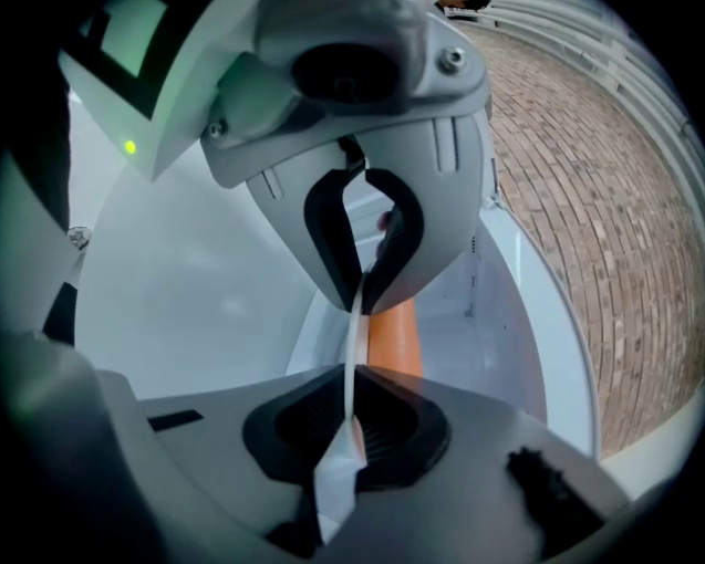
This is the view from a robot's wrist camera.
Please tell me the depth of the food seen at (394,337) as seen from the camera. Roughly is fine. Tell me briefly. Depth: 10 centimetres.
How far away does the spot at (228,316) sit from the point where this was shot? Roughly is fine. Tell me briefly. About 12 centimetres.
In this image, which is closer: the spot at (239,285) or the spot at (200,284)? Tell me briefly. the spot at (200,284)
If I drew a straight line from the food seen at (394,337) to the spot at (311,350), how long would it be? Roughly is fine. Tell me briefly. They're about 9 centimetres apart.
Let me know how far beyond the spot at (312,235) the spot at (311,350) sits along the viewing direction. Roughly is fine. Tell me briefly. The gap is 7 centimetres.
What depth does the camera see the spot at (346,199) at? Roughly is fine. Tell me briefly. The camera is 19 centimetres from the spot at (346,199).
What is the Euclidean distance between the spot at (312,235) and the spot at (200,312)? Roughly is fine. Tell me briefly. ~11 centimetres
